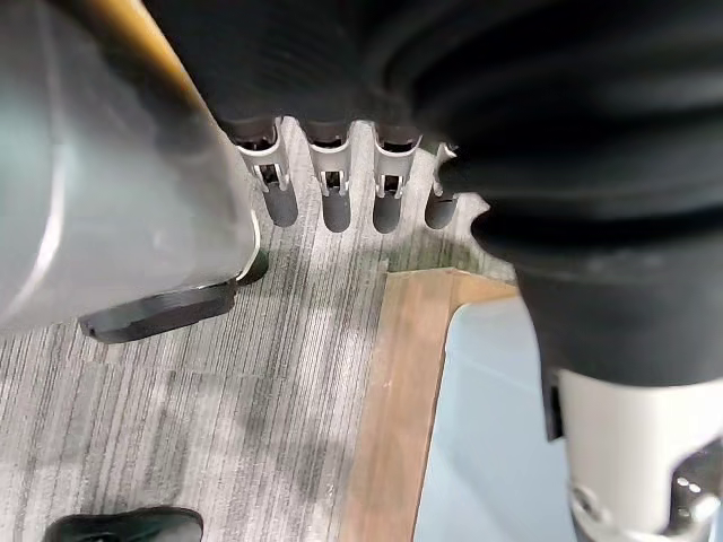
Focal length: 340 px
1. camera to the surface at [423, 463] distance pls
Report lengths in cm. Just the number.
46.0
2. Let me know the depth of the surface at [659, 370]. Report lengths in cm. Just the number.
5.2
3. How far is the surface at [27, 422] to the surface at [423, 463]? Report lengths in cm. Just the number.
50.9
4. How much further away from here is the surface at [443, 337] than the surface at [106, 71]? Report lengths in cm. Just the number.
37.3
